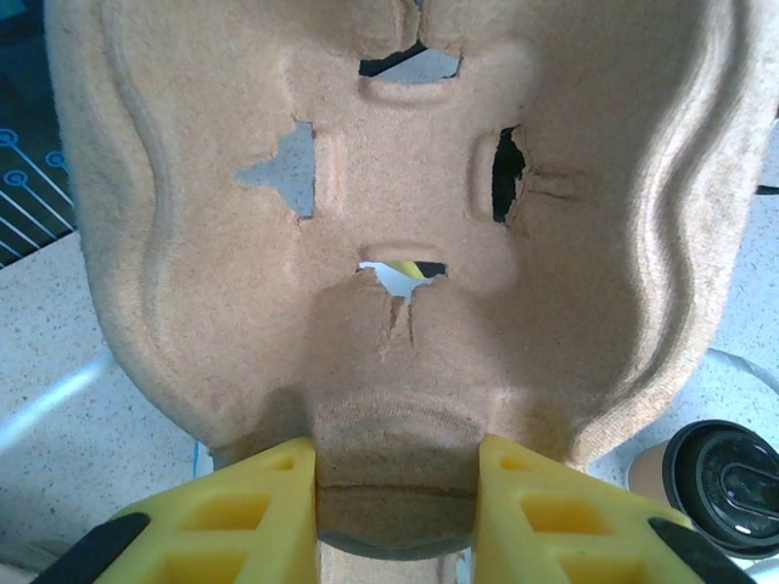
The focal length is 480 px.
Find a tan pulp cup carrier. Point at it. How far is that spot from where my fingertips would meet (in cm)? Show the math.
Where the fingertips would meet: at (395, 465), depth: about 9.3 cm
Tan pulp cup carrier: at (402, 183), depth: about 11.7 cm
Ahead = object depth - fingertip depth = 11.7 - 9.3 = 2.4 cm
Right of the fingertips: about 0.2 cm
Down from the fingertips: about -6.1 cm
Distance = sqrt(ahead^2 + right^2 + down^2) = sqrt(2.4^2 + 0.2^2 + (-6.1)^2) = 6.6 cm
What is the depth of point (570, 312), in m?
0.09
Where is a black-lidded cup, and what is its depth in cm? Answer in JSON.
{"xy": [729, 467], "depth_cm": 31.8}
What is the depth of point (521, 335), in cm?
9.8
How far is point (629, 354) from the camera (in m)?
0.08
